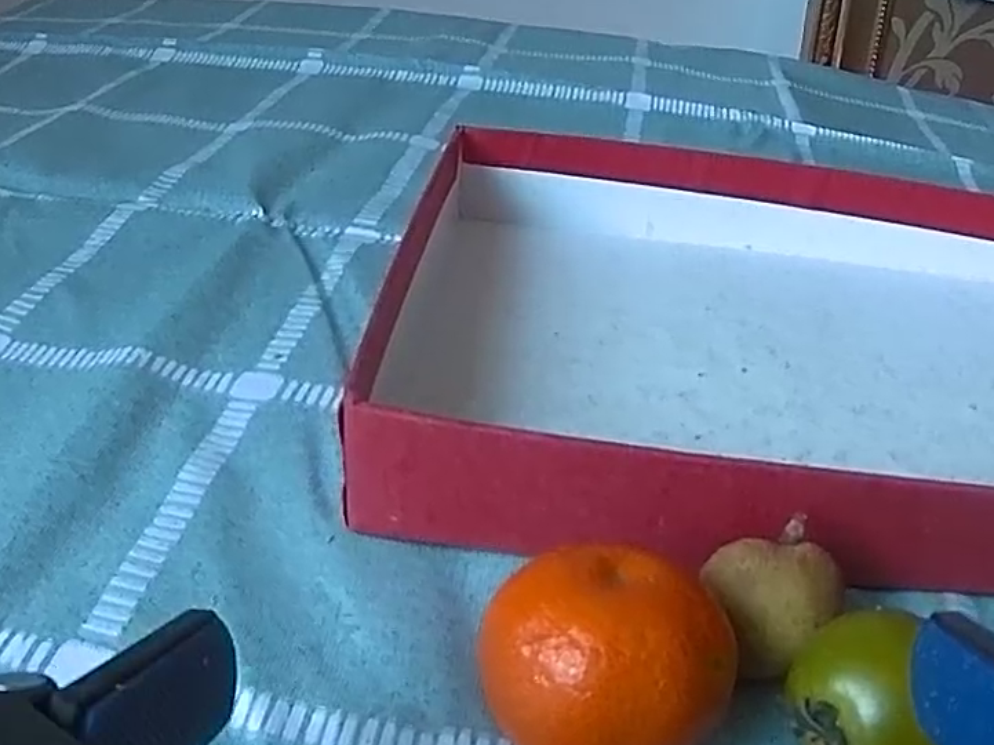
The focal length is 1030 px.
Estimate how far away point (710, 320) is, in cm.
32.2
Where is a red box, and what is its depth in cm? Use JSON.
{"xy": [656, 346], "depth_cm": 30.2}
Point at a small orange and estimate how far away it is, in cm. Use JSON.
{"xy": [603, 651], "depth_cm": 15.6}
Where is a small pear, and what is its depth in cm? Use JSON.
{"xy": [779, 589], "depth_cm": 18.6}
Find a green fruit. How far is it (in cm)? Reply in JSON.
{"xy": [848, 689], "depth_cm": 16.3}
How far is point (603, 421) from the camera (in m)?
0.266
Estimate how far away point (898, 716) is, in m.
0.159
